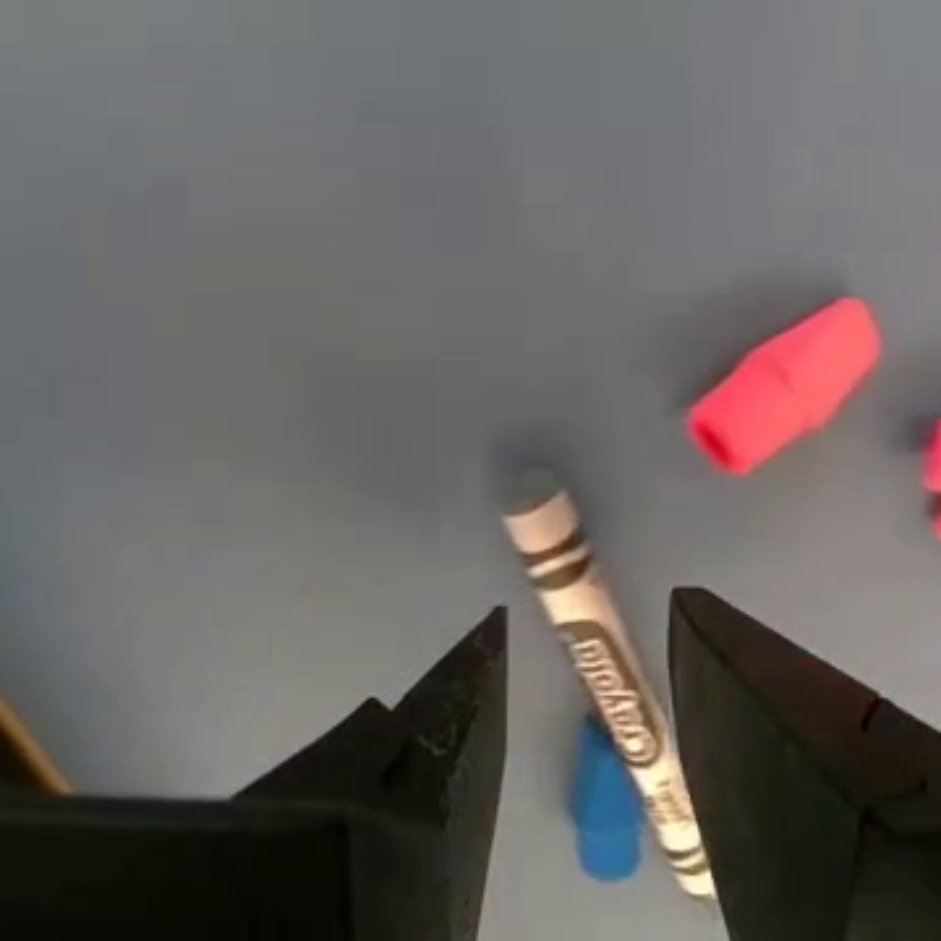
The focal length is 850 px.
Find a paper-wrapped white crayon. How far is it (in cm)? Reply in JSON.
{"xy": [602, 673], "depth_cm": 11.9}
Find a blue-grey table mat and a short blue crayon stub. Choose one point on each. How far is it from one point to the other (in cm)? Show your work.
Blue-grey table mat: at (171, 312), depth ≈ 10.3 cm
Short blue crayon stub: at (607, 801), depth ≈ 12.8 cm
Gap across the image ≈ 8.9 cm
Depth gap = 12.8 - 10.3 = 2.5 cm
Straight-line distance = √(gap across the image² + depth gap²) = √(8.9² + 2.5²) = 9.2 cm
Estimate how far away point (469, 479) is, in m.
0.115
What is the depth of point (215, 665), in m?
0.127
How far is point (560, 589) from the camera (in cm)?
11.3
